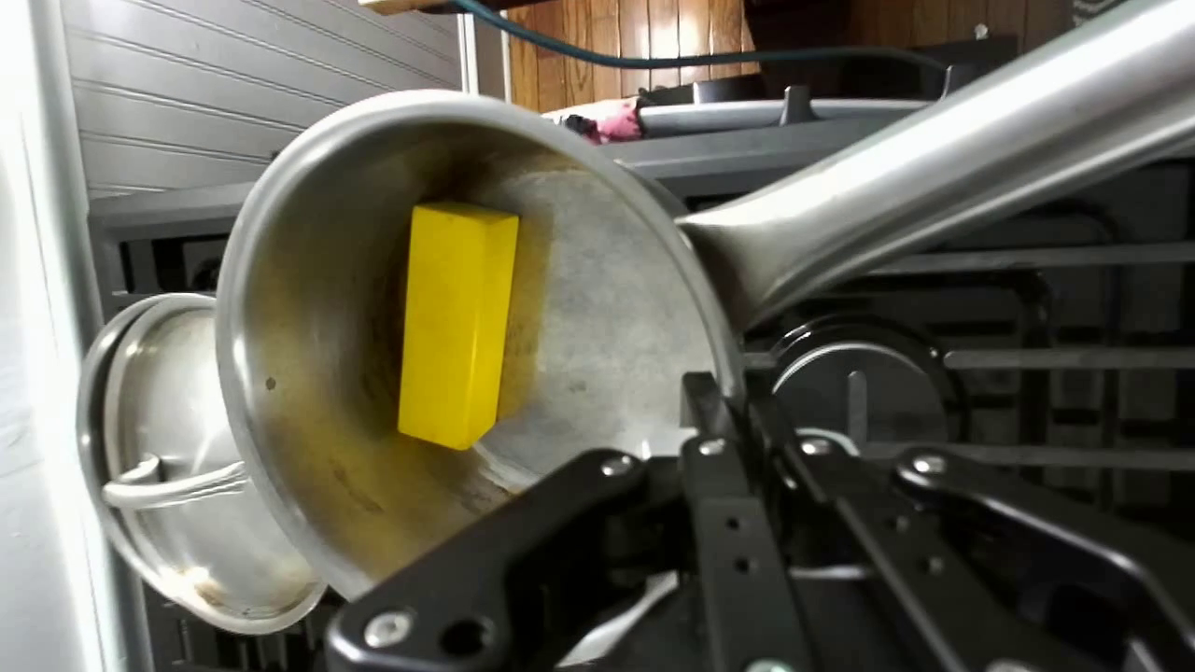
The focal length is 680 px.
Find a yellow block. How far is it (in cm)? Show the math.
Location: (453, 327)
Endpoints: (442, 446), (466, 207)
Size in pixels = sqrt((466 - 442)^2 + (446 - 207)^2) = 240 px
Actual size: about 8.1 cm
Distance = focal length * actual size / size in pixels = 680 * 8.1 / 240 = 22.9 cm
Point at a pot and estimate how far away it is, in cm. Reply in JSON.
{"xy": [608, 289], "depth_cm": 21.6}
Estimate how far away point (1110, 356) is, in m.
0.378
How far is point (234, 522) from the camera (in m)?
0.392
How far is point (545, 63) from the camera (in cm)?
138.6
